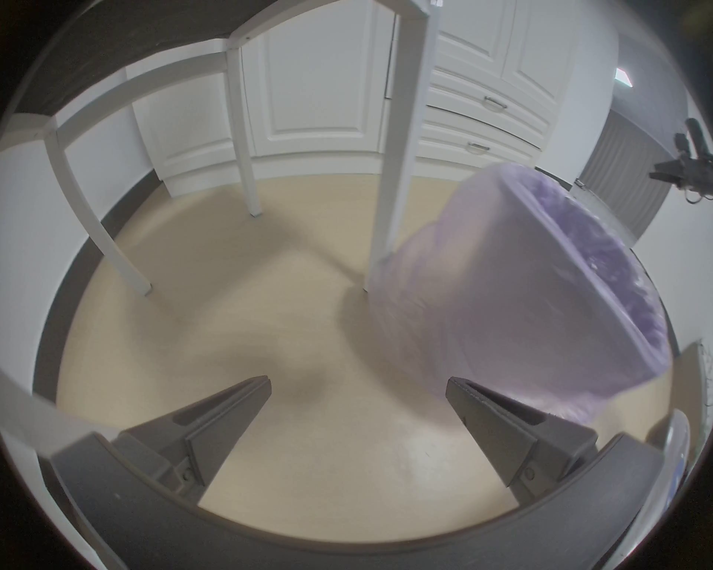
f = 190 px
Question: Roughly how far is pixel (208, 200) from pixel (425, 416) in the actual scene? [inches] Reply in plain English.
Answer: It's about 31.2 inches.

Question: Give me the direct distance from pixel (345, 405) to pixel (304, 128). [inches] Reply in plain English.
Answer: They're about 27.6 inches apart.

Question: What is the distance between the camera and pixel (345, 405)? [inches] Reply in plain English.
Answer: 8.9 inches, roughly.

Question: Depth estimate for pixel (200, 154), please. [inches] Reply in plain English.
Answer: Close to 17.4 inches.

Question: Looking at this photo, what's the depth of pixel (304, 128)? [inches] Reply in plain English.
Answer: It's roughly 18.7 inches from the lens.

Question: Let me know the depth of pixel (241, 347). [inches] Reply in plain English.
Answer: Roughly 10.2 inches from the viewpoint.

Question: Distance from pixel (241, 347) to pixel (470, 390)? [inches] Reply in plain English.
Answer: Around 11.7 inches.

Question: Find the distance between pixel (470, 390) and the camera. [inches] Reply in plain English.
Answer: Estimated at 2.8 inches.

